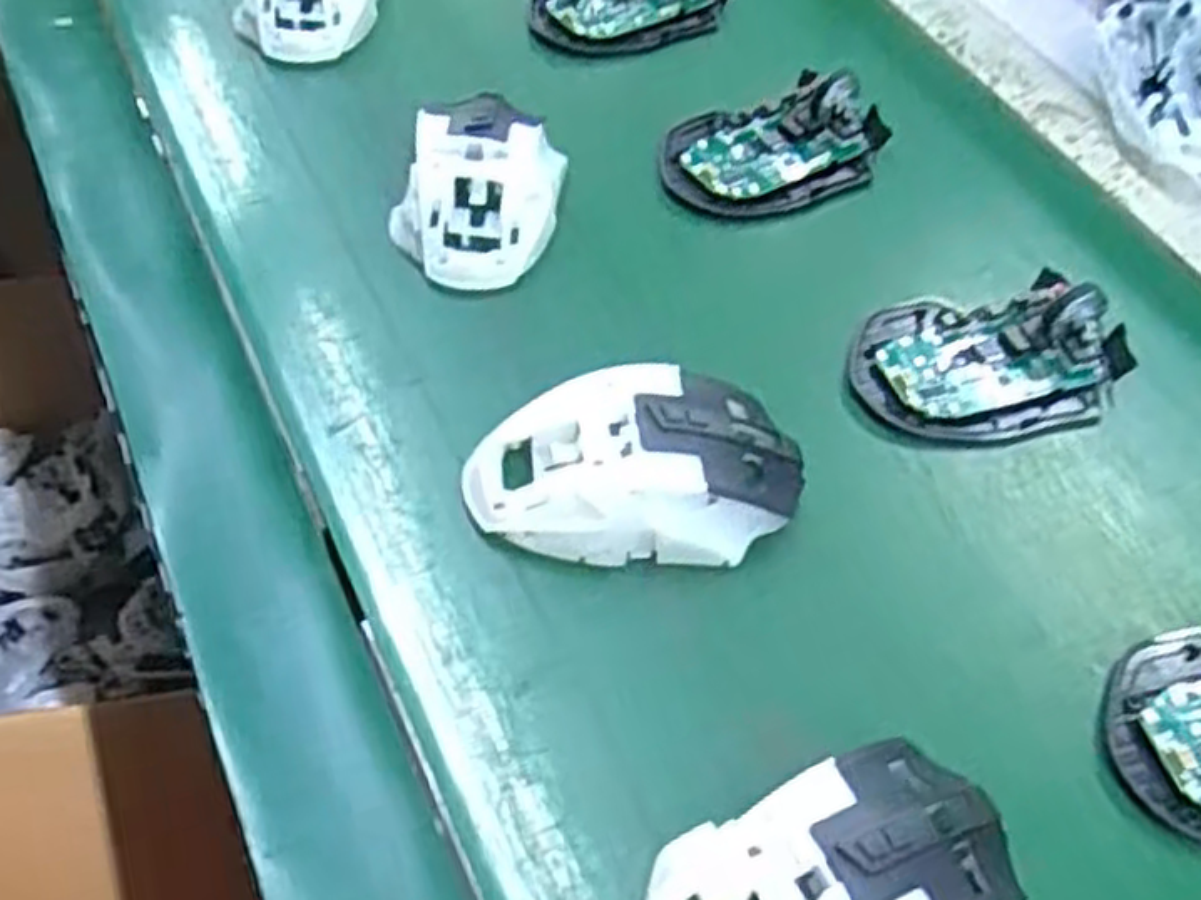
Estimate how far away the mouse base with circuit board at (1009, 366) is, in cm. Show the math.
Opposite edges: (852, 396), (1126, 331)
Real span: about 11.3 cm
Span in the image = sqrt((1126 - 852)^2 + (396 - 331)^2) = 282 px
Focal length: about 1160 px
Depth = focal length * real span / span in the image = 1160 * 11.3 / 282 = 46.5 cm
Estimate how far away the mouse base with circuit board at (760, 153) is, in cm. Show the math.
Opposite edges: (669, 195), (876, 106)
Real span: about 10.5 cm
Span in the image = sqrt((876 - 669)^2 + (195 - 106)^2) = 225 px
Depth = focal length * real span / span in the image = 1160 * 10.5 / 225 = 54.1 cm
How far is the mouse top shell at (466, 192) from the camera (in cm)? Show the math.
Opposite edges: (481, 93), (481, 292)
Real span: about 8.4 cm
Span in the image = 292 - 93 = 199 px
Depth = focal length * real span / span in the image = 1160 * 8.4 / 199 = 49.0 cm
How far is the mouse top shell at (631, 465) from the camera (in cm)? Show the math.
Opposite edges: (463, 465), (804, 465)
Real span: about 11.8 cm
Span in the image = 804 - 463 = 341 px
Depth = focal length * real span / span in the image = 1160 * 11.8 / 341 = 40.1 cm
